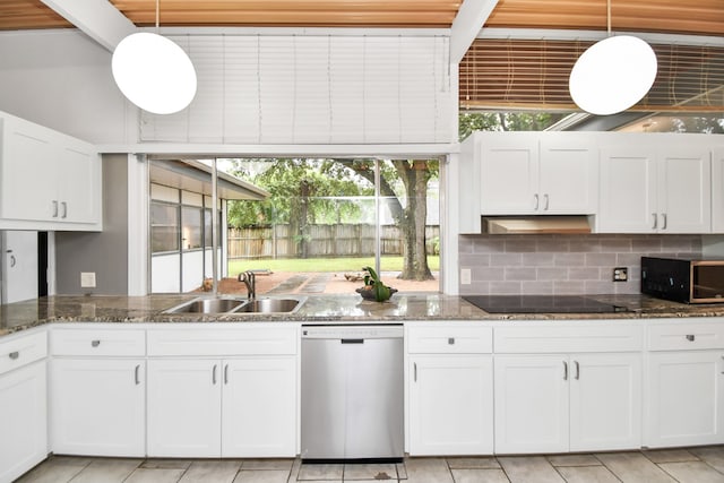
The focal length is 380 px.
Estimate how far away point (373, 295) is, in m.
2.707
